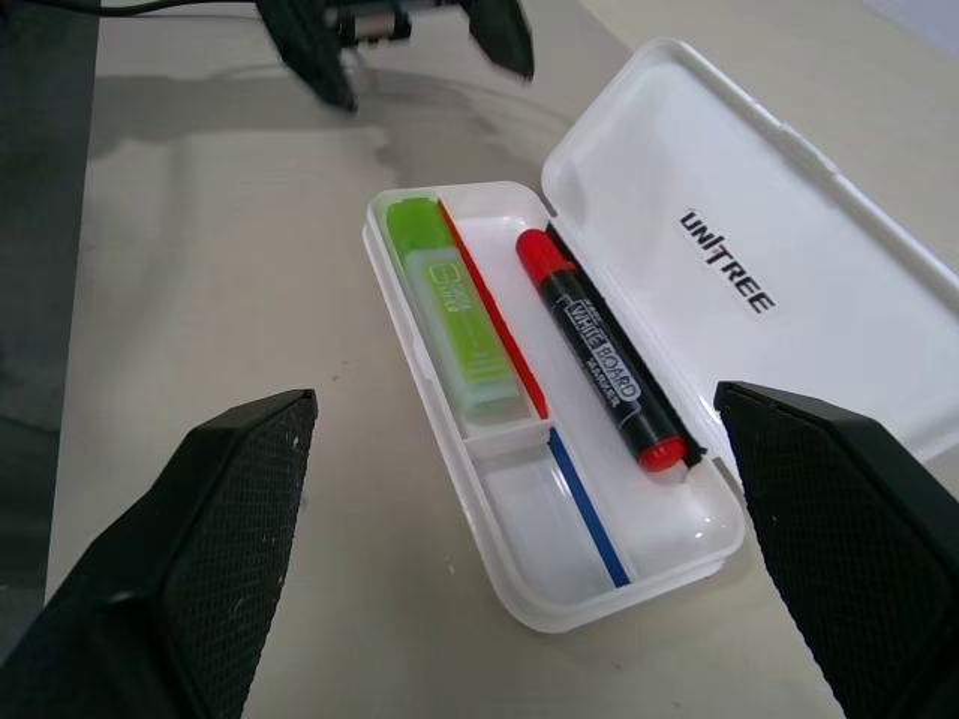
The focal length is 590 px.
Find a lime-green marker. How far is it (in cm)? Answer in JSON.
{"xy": [477, 375], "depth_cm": 21.5}
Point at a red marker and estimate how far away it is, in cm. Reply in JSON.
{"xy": [634, 411], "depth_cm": 21.5}
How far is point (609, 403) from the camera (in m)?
0.222
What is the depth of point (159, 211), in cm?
27.3
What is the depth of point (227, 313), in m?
0.244
